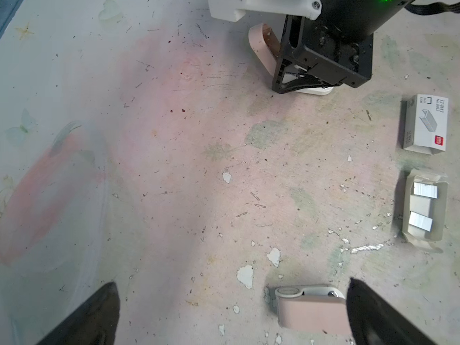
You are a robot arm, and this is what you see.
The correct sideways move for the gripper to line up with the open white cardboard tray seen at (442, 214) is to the right.
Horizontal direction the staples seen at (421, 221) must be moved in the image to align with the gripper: left.
